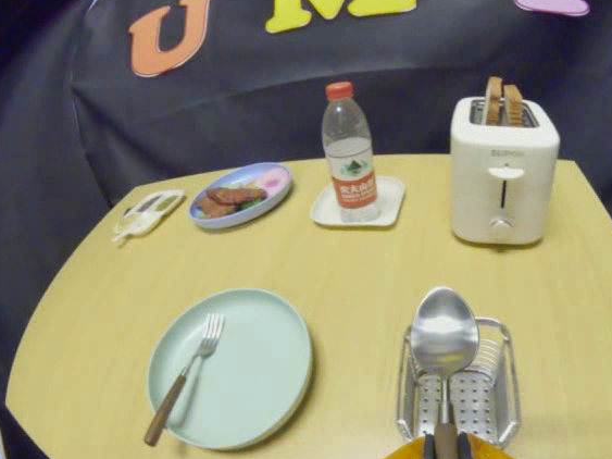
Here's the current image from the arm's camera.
The pale green plate at (255, 367) sits 34.2 cm from the camera.
Of the fork at (185, 377) and pixel (161, 278), the camera is closer to the fork at (185, 377).
Looking through the camera, pixel (214, 94) is about 86.9 cm away.
From where the picture was taken, the white toaster at (503, 173) is about 31.2 cm away.
The actual distance between the pale green plate at (255, 367) and pixel (214, 94) is close to 81.2 cm.
Pixel (572, 183) has a depth from the camera of 46.8 cm.
From the fork at (185, 377) to the white toaster at (503, 173) it is 41.8 cm.
